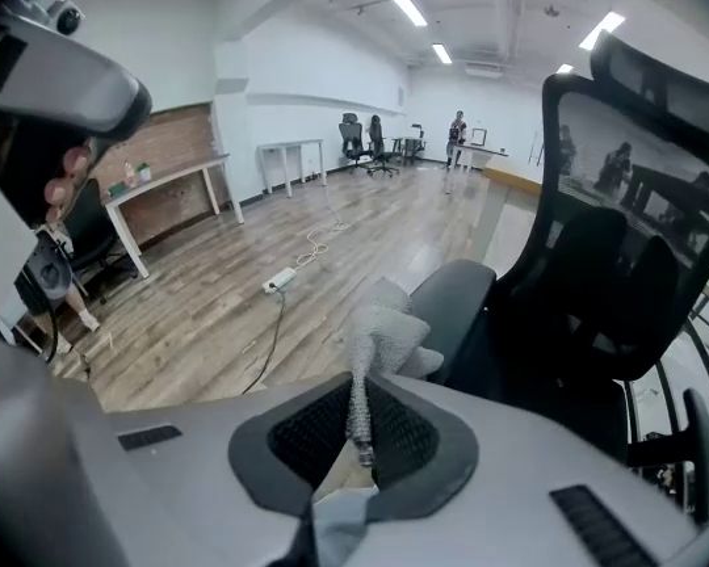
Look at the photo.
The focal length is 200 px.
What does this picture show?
A wide-angle view of an office-like room with a wooden floor, white tables and black chairs, with grey fabric held in a gripper in the foreground.

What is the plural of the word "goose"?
Geese

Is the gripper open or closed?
Closed, pinching some grey fabric

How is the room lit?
Brightly, by ceiling lights

Where along the depth axis is the spot at (386, 124), counting from the camera? Roughly is fine. Don't use digits.
Thirteen feet.

At what distance from the camera does the spot at (271, 242) appear? Roughly is fine. Don't use digits.
Five feet.

How far away does the spot at (527, 138) sit from the point where this was shot? Roughly is fine. Don't use digits.
Ten feet.

distance camera the spot at (349, 172)
Roughly is fine. Don't use digits.
Twelve feet.

